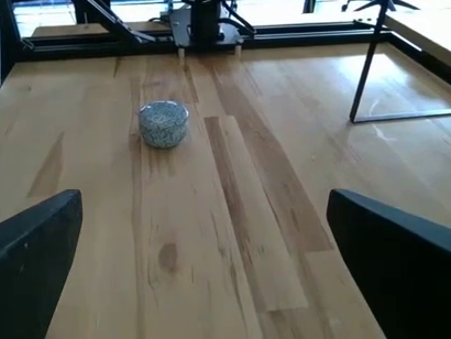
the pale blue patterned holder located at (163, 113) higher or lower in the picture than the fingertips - higher
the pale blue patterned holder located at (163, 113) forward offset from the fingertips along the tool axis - 33.1 cm
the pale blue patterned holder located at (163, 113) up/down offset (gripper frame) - 6.6 cm down
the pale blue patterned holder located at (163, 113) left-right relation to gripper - left
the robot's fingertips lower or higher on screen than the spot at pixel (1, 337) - higher
